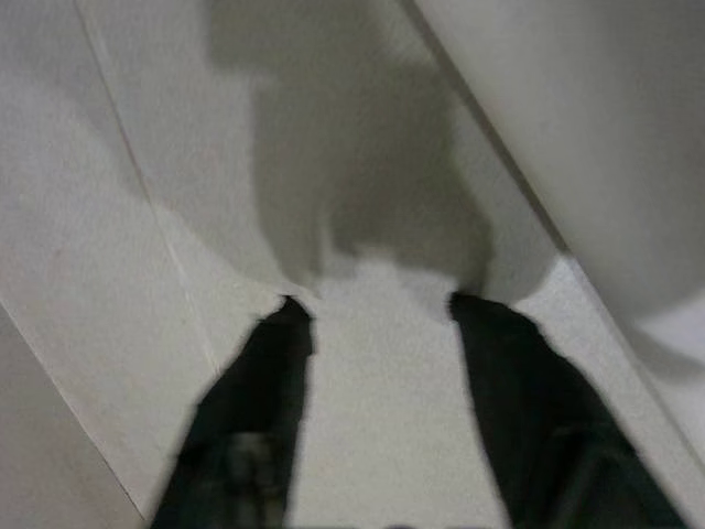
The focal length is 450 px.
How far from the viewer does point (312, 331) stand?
91mm

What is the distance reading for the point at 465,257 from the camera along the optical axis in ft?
0.335

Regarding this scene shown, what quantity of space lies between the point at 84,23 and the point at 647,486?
135mm

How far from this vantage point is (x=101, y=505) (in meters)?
0.236

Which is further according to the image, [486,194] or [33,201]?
[33,201]

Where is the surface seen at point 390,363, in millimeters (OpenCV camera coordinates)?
(10, 27, 127)

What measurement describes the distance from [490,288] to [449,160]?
3.2 centimetres

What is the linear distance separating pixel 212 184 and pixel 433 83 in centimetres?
6.1

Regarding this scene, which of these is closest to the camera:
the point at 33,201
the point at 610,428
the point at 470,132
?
the point at 610,428

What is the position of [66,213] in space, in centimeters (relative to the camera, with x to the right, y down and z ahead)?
(-8.9, -1.7, 13.8)

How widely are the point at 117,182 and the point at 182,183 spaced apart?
2.2cm

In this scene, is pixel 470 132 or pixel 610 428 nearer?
pixel 610 428

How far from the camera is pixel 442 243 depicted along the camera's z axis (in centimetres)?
10.2

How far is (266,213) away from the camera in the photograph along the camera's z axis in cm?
11.3

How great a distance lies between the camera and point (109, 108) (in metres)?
0.111

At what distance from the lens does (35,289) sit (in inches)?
6.53

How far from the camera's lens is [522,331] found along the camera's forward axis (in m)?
0.080

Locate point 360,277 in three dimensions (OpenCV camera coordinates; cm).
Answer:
(0.1, 0.3, 11.4)

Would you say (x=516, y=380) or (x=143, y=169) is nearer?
(x=516, y=380)

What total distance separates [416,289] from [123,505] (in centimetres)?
23.1

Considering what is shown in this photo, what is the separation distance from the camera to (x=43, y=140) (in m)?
0.123

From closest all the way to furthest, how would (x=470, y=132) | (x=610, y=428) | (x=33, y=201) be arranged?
(x=610, y=428) < (x=470, y=132) < (x=33, y=201)

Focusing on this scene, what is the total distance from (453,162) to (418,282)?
1.24 inches
